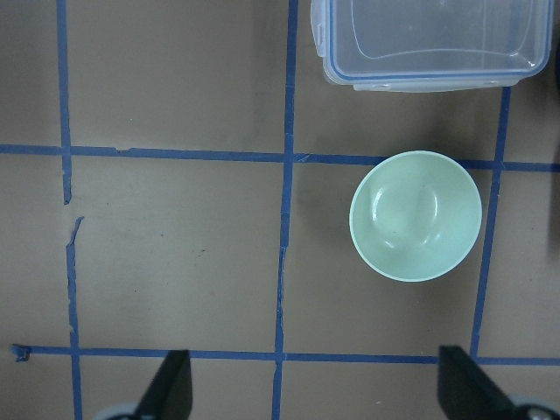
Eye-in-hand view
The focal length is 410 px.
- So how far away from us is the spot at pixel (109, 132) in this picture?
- about 0.445 m
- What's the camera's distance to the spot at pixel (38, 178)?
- about 0.451 m
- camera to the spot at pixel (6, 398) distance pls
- about 0.495 m
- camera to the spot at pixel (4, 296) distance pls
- about 0.474 m
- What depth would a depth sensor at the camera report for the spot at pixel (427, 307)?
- about 0.487 m
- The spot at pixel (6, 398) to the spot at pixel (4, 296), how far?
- about 0.134 m
